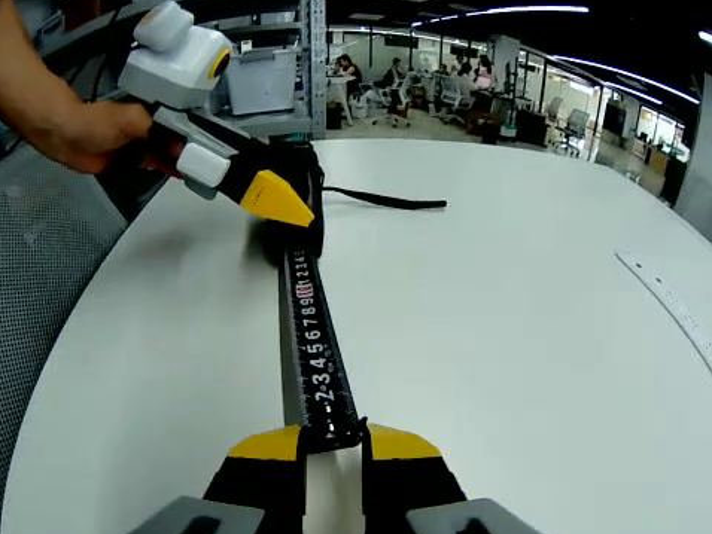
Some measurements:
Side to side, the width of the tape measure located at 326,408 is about 2.3 centimetres.
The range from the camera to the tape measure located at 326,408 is 12.1 centimetres.
